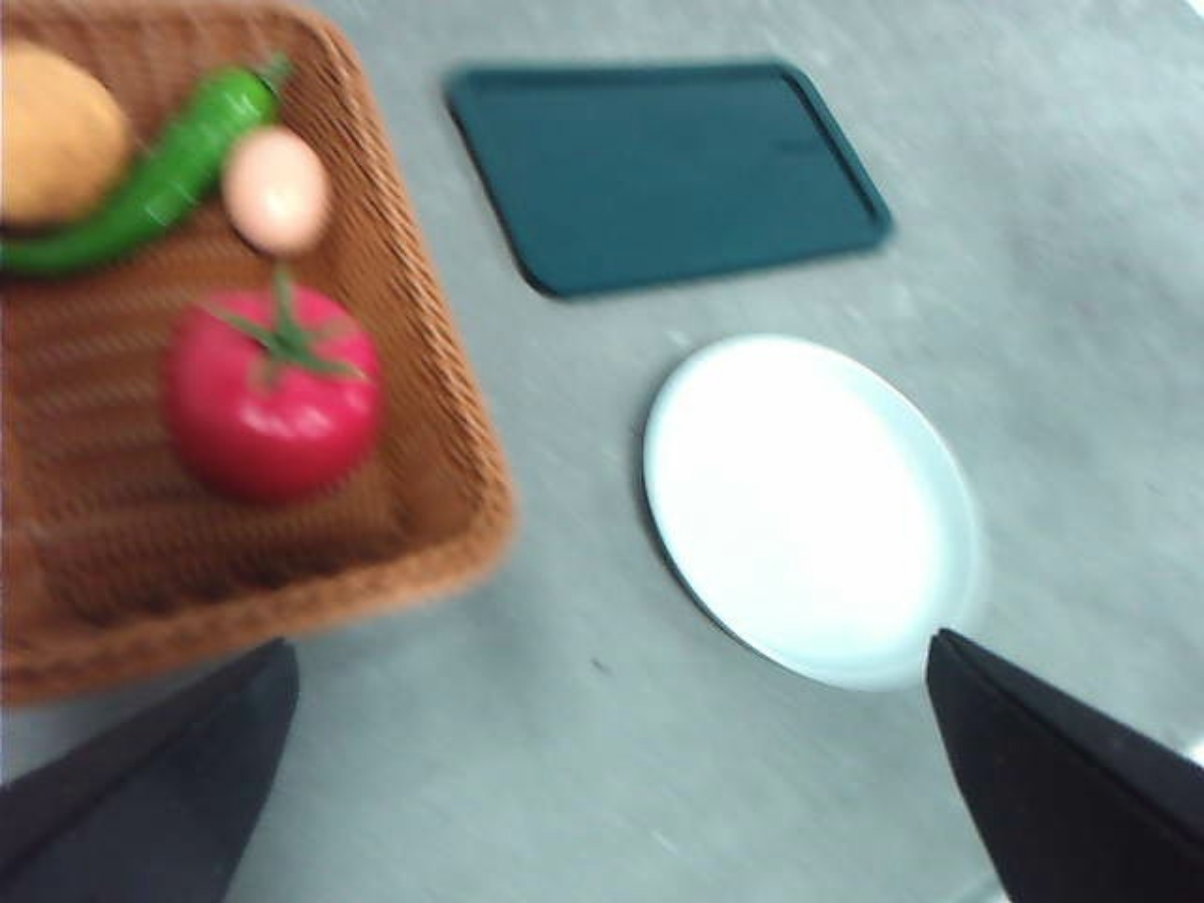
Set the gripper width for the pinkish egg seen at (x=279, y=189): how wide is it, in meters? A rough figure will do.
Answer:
Close to 0.05 m.
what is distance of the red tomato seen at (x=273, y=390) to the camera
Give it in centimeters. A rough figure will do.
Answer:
That's 30 cm.
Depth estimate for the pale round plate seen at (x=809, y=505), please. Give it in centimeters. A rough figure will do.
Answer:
I'd say 45 cm.
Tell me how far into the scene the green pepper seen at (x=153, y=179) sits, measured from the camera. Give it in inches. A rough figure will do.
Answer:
The camera is 15 in from the green pepper seen at (x=153, y=179).
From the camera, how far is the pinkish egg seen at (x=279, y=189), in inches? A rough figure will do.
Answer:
About 15 in.
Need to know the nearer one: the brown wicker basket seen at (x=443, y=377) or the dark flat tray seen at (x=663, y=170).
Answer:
The brown wicker basket is nearer.
